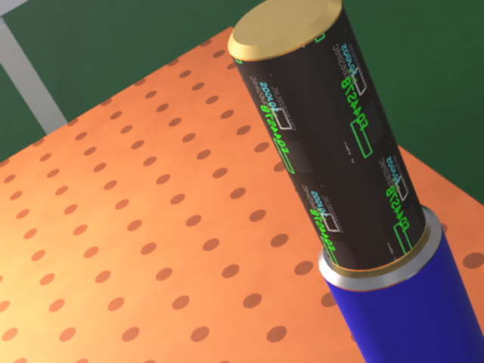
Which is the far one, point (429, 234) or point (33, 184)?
point (33, 184)
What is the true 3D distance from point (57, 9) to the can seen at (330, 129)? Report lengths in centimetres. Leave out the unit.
395.7
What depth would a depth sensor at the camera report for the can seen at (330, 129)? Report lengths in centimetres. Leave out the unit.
39.0
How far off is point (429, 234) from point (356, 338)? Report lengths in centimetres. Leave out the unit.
7.3
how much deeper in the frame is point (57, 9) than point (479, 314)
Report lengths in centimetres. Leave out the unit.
344.5
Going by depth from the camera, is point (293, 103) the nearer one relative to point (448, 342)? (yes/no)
Yes
